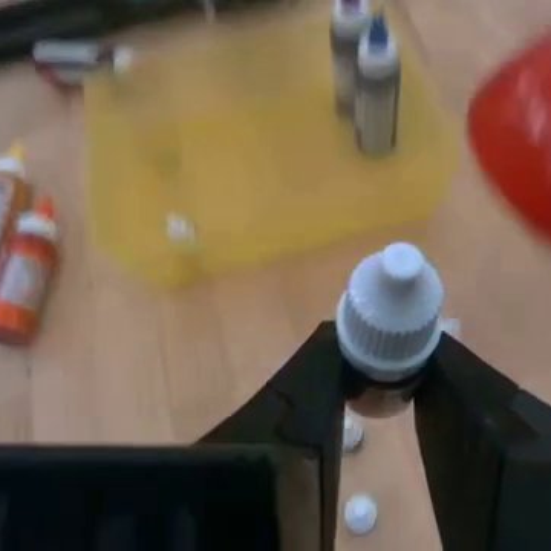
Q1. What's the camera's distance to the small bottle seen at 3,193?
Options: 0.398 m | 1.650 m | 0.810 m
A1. 0.398 m

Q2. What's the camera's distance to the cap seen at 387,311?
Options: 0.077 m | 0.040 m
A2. 0.077 m

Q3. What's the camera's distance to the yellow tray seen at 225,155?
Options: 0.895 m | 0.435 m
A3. 0.435 m

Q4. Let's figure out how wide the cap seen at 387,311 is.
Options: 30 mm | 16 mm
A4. 16 mm

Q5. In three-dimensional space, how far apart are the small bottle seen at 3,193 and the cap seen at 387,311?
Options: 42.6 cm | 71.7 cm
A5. 42.6 cm

